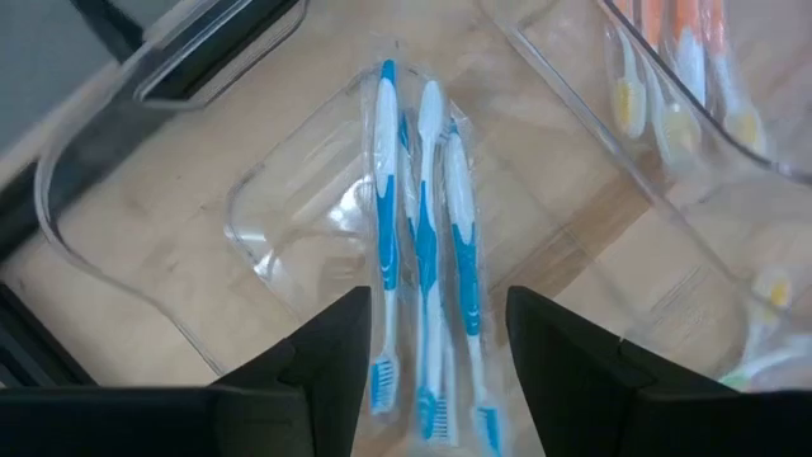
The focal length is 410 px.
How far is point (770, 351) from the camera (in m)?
0.234
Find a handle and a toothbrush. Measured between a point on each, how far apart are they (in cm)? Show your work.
Handle: pixel (241, 29), depth ≈ 22.9 cm
Toothbrush: pixel (387, 366), depth ≈ 21.7 cm
Offset across the image ≈ 20.3 cm
Depth offset = 22.9 − 21.7 = 1.2 cm
Distance = √(offset across the image² + depth offset²) = √(20.3² + 1.2²) = 20.3 cm
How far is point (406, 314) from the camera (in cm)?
22.4
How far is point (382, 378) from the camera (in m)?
0.216
